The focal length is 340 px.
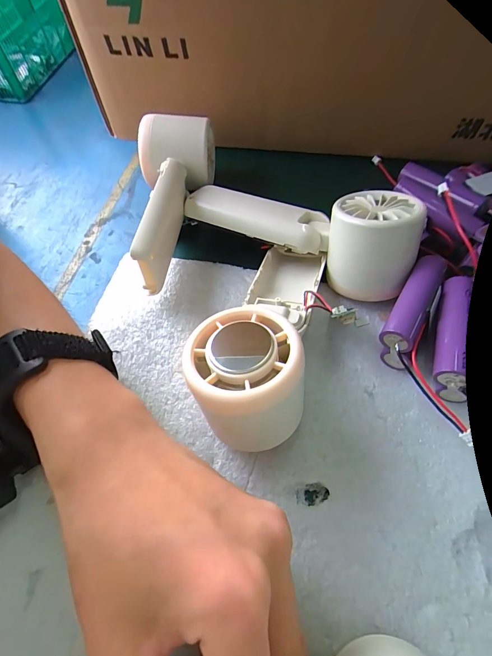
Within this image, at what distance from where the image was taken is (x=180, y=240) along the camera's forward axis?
273mm

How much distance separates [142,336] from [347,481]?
15.2 cm

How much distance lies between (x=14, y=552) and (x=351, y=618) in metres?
0.165

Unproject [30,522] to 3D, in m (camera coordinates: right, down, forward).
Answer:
(-0.111, 0.100, 0.175)

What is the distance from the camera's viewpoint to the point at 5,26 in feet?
5.114

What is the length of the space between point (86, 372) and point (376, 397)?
6.39 inches

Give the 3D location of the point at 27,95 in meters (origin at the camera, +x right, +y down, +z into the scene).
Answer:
(-1.139, -1.212, 1.768)

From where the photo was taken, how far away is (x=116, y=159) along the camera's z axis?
139.6cm

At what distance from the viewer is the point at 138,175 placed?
142.3 cm

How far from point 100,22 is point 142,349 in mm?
249

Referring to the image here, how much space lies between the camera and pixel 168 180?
0.245 meters

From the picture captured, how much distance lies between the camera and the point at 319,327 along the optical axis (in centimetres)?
22.2

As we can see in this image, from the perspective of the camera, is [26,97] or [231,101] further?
[26,97]

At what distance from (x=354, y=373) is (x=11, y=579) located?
20.8 cm

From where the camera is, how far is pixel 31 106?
67.46 inches

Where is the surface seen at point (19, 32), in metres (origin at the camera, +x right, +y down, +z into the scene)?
(-1.084, -1.411, 1.620)

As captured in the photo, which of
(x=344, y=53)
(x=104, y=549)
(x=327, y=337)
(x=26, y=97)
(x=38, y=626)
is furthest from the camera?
(x=26, y=97)

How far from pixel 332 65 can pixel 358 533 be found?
46.9 centimetres

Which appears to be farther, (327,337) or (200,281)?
(200,281)

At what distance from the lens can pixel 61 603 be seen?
15.8 centimetres

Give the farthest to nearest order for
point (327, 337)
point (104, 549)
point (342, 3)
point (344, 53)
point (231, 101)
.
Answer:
point (231, 101)
point (344, 53)
point (342, 3)
point (327, 337)
point (104, 549)

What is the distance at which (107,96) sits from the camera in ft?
1.016

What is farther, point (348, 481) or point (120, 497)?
point (348, 481)
